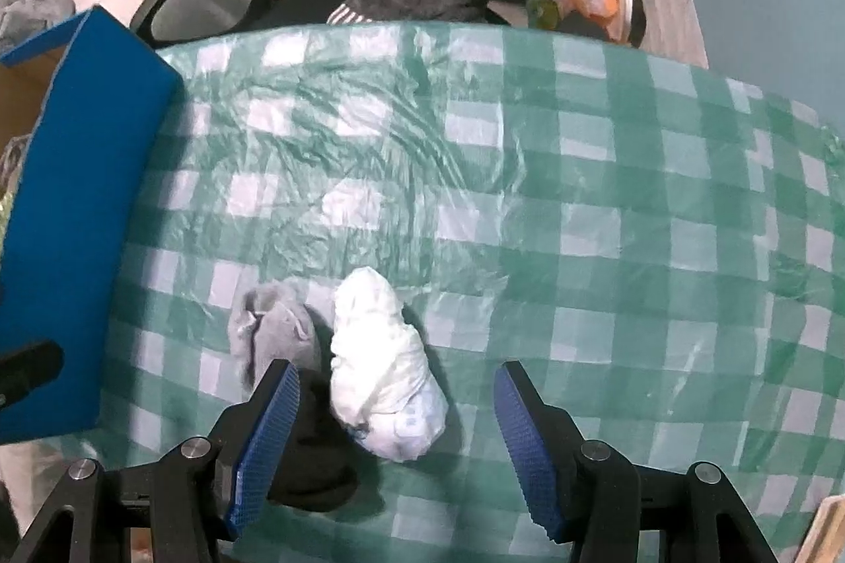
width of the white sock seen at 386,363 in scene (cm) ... 4.7
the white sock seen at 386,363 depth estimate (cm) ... 17.7
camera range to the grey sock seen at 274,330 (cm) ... 18.6
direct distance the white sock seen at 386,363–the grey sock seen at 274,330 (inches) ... 2.2
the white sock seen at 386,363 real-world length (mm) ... 91
